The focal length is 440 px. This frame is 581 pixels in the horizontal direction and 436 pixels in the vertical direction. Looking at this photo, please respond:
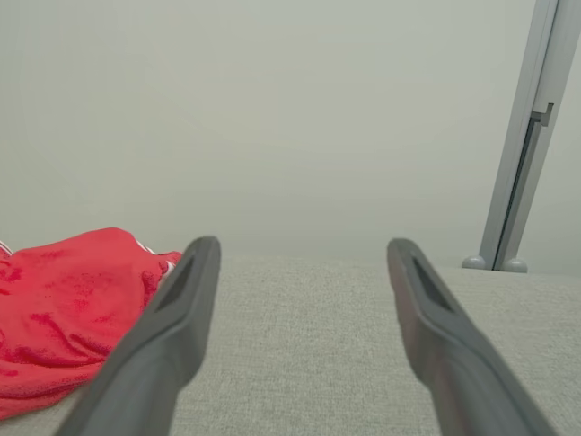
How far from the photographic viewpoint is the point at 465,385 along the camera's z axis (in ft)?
0.21

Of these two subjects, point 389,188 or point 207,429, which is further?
point 389,188

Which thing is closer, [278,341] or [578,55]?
[278,341]

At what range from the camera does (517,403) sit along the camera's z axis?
0.202 ft

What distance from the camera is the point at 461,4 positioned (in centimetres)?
58.9

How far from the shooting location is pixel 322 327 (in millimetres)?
337

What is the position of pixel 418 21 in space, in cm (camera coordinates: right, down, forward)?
(17.9, -27.3, 60.4)

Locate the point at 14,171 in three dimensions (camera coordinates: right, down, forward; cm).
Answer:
(-46.8, -7.9, 76.9)

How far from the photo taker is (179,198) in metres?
0.75

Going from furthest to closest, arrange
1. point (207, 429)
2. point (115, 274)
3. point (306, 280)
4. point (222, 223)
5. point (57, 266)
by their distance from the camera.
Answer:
1. point (222, 223)
2. point (306, 280)
3. point (57, 266)
4. point (115, 274)
5. point (207, 429)

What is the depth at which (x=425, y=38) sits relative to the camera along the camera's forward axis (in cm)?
61.1

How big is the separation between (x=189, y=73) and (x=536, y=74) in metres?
0.51

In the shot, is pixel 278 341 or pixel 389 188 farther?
pixel 389 188

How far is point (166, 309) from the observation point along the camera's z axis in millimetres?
81

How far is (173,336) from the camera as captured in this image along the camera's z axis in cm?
7.7

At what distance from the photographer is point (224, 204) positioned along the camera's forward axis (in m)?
0.75

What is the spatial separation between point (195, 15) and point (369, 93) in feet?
0.90

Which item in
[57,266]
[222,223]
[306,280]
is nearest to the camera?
[57,266]

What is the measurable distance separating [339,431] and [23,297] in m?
0.23

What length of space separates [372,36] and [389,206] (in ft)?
0.85

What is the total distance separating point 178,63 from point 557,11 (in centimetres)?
54.4

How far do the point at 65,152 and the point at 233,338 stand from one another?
0.57m

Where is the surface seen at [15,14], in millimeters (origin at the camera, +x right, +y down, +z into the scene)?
(-406, -300, 664)
